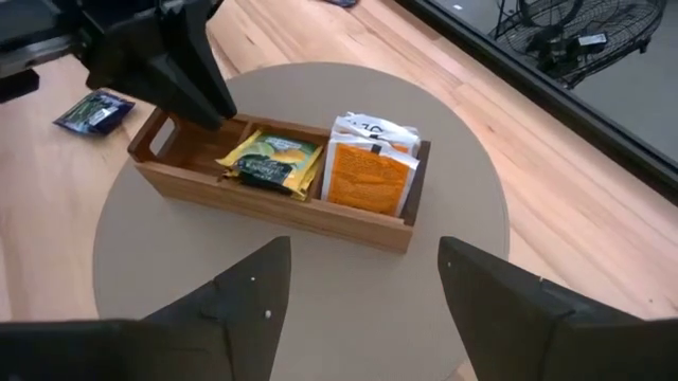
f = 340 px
Looking at this photo, what's the depth of the surface at <660, 44>?
1. 383 mm
2. 1615 mm
3. 999 mm
4. 619 mm
-> 2.
Give me the direct distance from the surface at <350, 293> to the surface at <395, 307>.
1. 78 mm
2. 37 mm
-> 2.
Is the gap between the camera and the surface at <436, 324> smaller than 170 mm?
1. No
2. Yes
-> 1.
